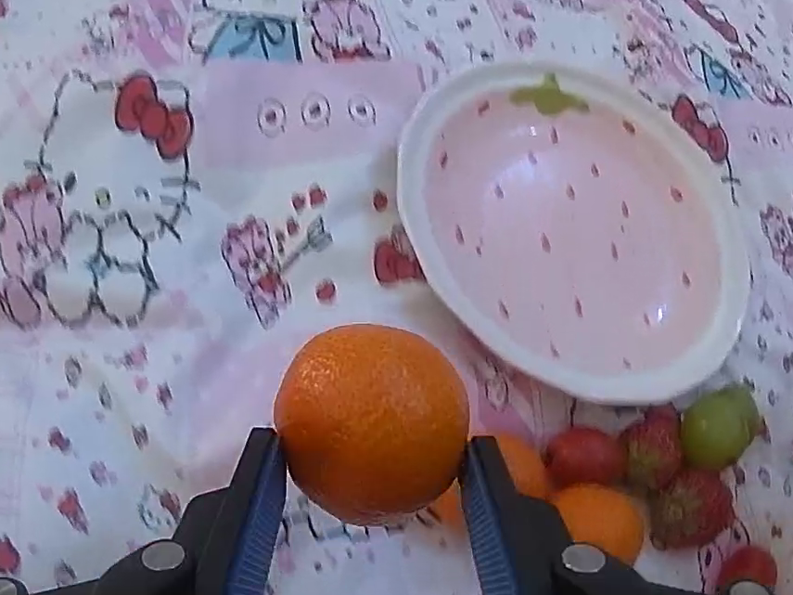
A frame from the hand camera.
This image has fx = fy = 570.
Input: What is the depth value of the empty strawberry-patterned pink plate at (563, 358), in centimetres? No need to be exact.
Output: ~24 centimetres.
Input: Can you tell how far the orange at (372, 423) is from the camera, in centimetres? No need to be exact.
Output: ~11 centimetres.
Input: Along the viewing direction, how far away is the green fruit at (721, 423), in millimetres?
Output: ~207 millimetres.
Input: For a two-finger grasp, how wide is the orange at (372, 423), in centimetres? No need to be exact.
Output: ~4 centimetres.
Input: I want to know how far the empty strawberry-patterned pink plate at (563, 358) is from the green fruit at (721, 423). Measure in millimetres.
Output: ~78 millimetres.
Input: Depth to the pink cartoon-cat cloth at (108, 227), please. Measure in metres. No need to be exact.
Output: ~0.24 metres.
